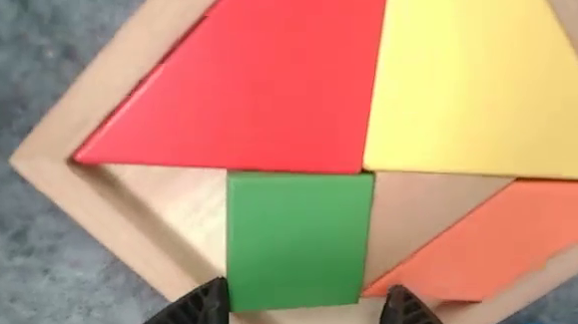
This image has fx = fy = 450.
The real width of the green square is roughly 4 cm.
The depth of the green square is 12 cm.
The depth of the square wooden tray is 12 cm.
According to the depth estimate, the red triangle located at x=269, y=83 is 10 cm from the camera.
